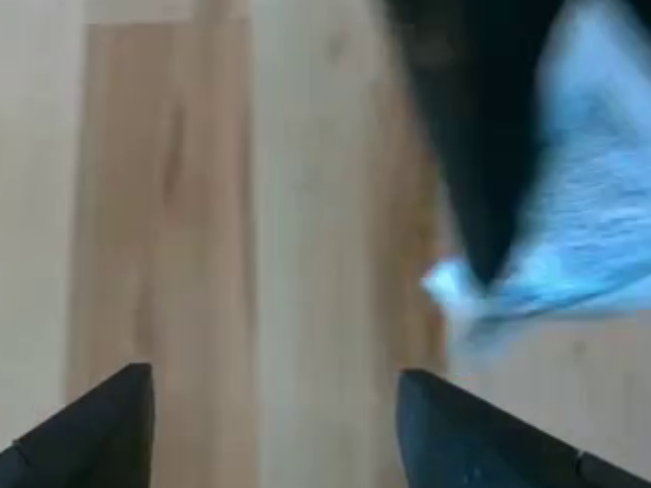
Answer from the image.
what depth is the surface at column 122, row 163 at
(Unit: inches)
Roughly 6 inches.

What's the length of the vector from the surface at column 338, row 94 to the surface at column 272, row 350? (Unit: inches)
Roughly 3 inches.

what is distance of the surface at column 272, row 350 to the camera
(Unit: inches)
Roughly 6 inches.

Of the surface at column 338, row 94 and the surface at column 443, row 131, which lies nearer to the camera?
The surface at column 443, row 131.

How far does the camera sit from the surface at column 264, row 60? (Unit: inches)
Roughly 7 inches.

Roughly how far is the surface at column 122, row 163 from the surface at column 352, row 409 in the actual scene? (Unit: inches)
Roughly 3 inches.

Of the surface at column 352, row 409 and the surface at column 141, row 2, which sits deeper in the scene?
The surface at column 141, row 2.

